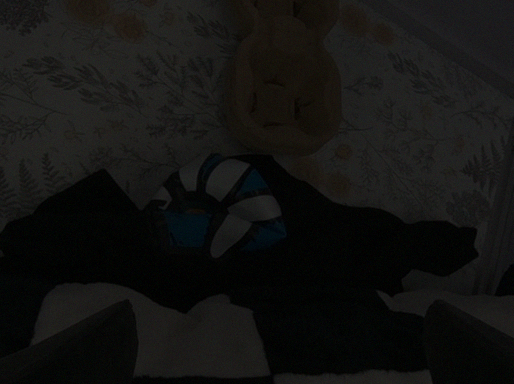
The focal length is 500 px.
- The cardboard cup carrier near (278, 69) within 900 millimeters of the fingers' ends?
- Yes
